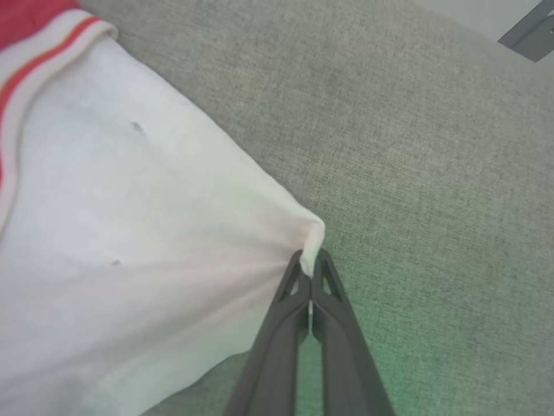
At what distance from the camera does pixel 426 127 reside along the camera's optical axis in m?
0.129

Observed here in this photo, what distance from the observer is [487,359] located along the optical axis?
0.118m

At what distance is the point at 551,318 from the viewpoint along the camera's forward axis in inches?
4.78

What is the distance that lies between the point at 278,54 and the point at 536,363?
0.187m

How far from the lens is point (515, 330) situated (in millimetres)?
121

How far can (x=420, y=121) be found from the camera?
129 millimetres

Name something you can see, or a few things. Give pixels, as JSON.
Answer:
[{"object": "grey metal bracket", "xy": [538, 26]}]

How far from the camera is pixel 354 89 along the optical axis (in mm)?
128

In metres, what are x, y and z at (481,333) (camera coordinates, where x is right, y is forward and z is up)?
(0.093, 0.119, -0.057)

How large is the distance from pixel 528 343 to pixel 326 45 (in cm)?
17.1

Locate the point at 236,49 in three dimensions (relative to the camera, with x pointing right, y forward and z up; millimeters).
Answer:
(-18, 126, 69)

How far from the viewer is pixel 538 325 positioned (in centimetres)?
12.1

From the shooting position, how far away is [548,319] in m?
0.121
